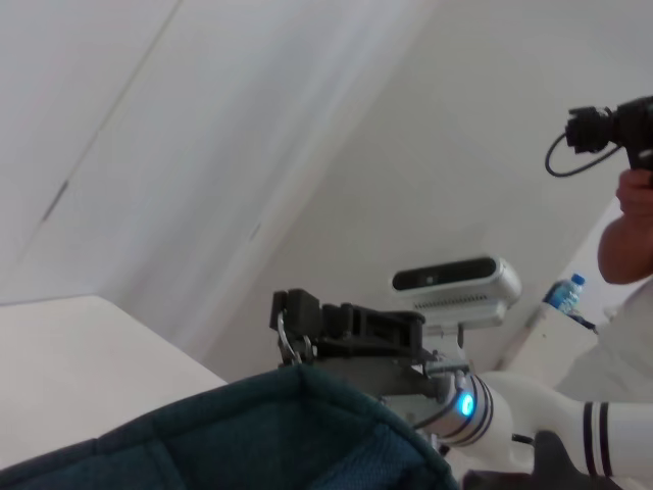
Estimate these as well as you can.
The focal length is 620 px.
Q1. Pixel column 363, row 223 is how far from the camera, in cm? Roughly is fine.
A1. Looks like 164 centimeters.

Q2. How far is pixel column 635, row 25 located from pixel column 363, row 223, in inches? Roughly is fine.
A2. ~33 inches

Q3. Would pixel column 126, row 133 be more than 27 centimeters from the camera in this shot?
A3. Yep.

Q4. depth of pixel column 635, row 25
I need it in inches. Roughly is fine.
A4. It's roughly 62 inches from the lens.

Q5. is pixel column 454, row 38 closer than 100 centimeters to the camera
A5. Nope.

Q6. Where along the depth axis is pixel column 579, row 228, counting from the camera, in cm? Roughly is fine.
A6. About 162 centimeters from the camera.

